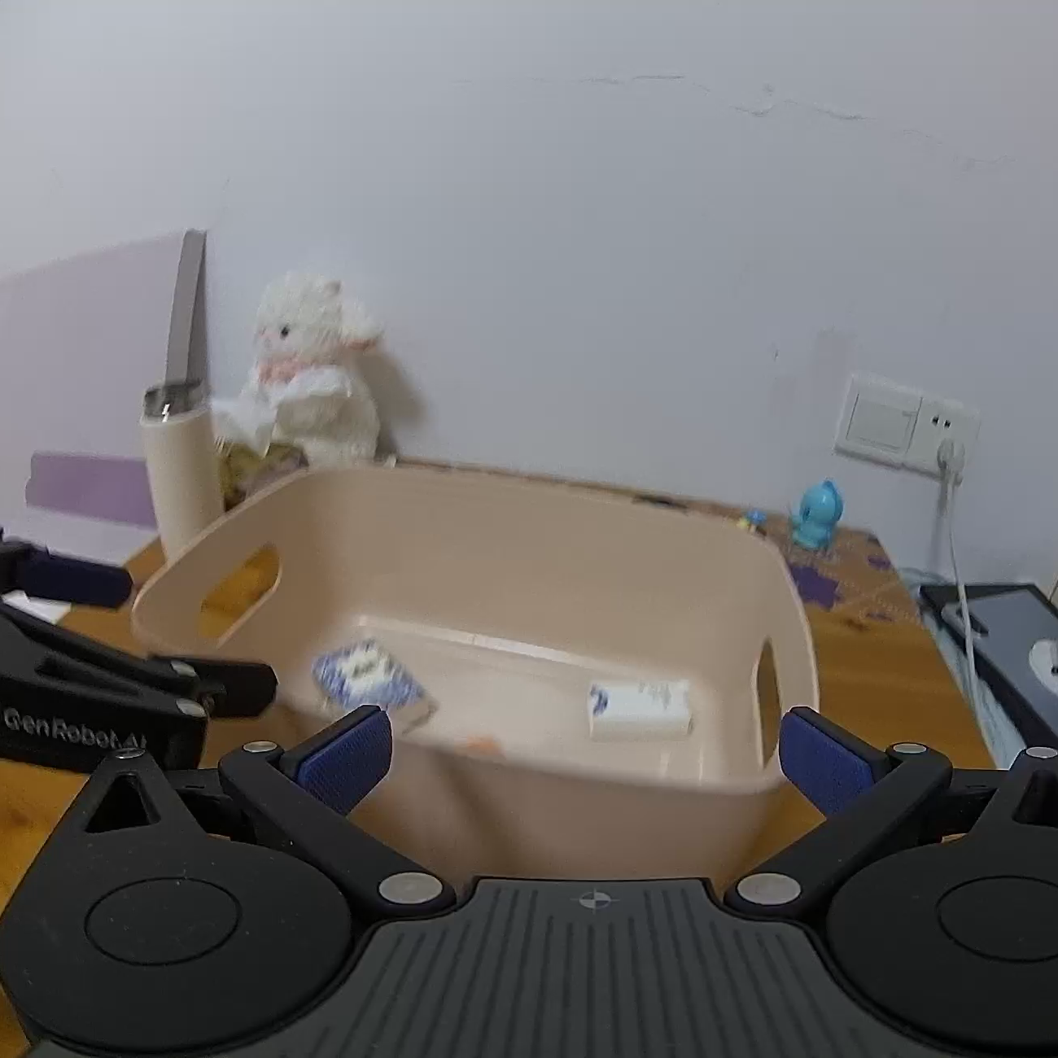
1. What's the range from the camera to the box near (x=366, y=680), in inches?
13.3 in
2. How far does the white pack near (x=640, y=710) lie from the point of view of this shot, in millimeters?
358 mm
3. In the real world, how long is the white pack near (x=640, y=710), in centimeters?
6.3 cm
